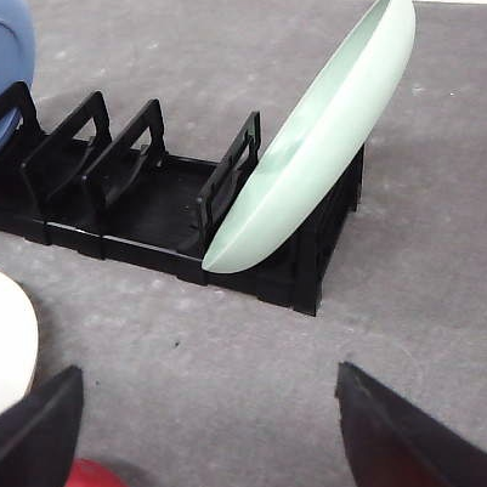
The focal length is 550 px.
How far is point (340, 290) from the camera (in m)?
0.37
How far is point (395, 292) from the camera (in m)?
0.36
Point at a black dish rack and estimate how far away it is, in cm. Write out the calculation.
Position in the image: (102, 197)
Opposite edges: (105, 257), (144, 107)
Size in pixels = √((144 - 105)² + (257 - 107)²) = 155 px
Real size ≈ 11.8 cm
Distance from the camera = focal length · real size / size in pixels = 550 · 11.8 / 155 = 41.9 cm
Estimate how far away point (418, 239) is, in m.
0.39
